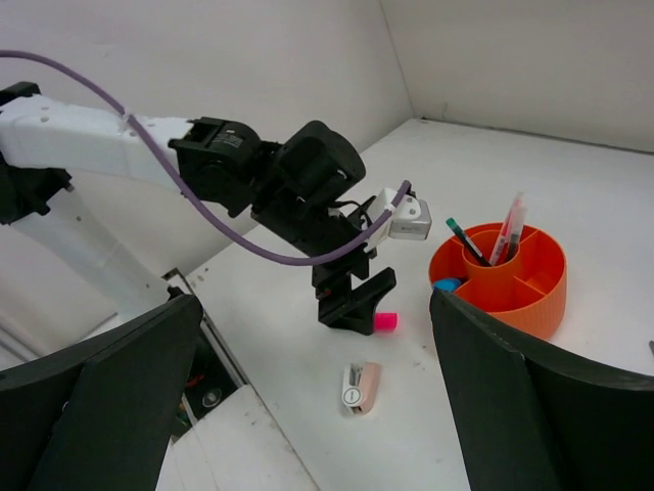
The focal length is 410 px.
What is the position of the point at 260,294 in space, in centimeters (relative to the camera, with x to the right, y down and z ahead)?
(-12.5, 8.3, 73.5)

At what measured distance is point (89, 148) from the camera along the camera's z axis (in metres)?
0.377

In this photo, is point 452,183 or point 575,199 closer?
point 575,199

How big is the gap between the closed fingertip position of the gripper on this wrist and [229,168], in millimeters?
243

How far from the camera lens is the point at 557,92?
72.6 centimetres

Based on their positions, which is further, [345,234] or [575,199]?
[575,199]

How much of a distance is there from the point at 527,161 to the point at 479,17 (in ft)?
0.950

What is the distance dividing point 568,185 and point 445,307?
2.113 ft

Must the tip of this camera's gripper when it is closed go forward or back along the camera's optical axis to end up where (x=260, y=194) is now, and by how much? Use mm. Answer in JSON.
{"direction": "forward", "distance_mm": 236}

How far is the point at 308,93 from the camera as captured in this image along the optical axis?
0.926 m

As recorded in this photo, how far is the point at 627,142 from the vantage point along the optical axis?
0.679m

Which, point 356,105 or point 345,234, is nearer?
point 345,234

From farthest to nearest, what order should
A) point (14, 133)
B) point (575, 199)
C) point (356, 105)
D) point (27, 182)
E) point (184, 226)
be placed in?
1. point (356, 105)
2. point (184, 226)
3. point (575, 199)
4. point (27, 182)
5. point (14, 133)

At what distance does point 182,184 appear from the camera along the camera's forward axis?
0.368 m

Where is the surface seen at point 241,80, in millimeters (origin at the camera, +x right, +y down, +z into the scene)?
(-182, -350, 838)

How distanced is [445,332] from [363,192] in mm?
752

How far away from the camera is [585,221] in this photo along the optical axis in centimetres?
58.6

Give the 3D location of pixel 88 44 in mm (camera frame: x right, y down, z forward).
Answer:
(-412, -349, 683)

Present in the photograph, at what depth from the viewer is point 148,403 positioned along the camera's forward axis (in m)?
0.107

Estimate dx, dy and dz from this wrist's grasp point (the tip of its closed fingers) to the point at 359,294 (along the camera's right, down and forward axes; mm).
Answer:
(37, 29, 276)

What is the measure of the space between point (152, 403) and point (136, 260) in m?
0.472

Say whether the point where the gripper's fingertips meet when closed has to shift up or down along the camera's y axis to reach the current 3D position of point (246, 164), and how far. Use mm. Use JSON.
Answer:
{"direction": "up", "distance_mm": 95}

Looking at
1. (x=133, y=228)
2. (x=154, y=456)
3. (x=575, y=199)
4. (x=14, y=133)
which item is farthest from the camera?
(x=133, y=228)

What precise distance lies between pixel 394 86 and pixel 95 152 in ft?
2.746

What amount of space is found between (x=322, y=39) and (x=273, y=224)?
665 mm

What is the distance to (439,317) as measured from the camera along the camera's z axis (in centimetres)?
13.8

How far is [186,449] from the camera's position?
539 mm
